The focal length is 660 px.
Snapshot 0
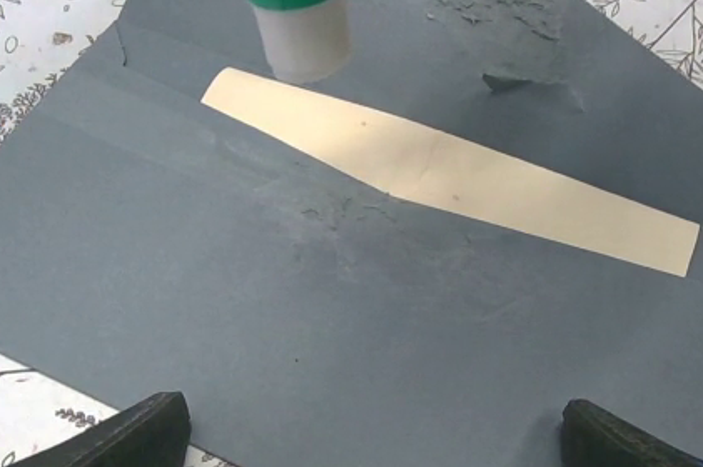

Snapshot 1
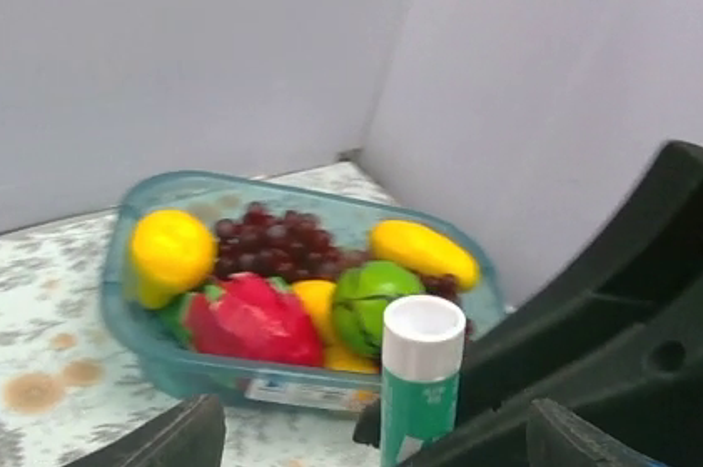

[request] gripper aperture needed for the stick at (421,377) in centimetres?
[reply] 1.8 centimeters
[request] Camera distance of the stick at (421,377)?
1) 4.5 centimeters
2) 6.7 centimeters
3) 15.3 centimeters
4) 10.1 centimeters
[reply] 3) 15.3 centimeters
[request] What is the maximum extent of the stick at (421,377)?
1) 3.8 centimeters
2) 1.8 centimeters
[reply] 1) 3.8 centimeters
